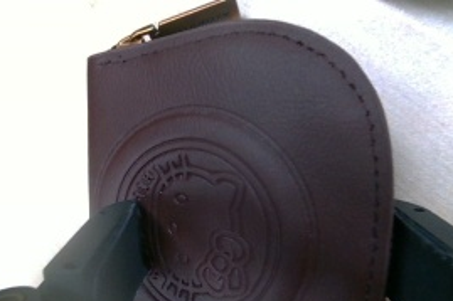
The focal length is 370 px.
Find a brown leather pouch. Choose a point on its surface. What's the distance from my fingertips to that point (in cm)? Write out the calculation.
Where the fingertips would meet: at (252, 222), depth ~ 11.2 cm
Brown leather pouch: at (239, 130), depth ~ 8.7 cm
Ahead = object depth - fingertip depth = 8.7 - 11.2 = -2.5 cm
Right of the fingertips ~ -0.5 cm
Down from the fingertips ~ -2.4 cm
Distance = sqrt(ahead**2 + right**2 + down**2) = sqrt((-2.5)**2 + (-0.5)**2 + (-2.4)**2) = 3.5 cm
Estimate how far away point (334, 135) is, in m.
0.08
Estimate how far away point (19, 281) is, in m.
0.16
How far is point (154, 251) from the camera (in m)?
0.10
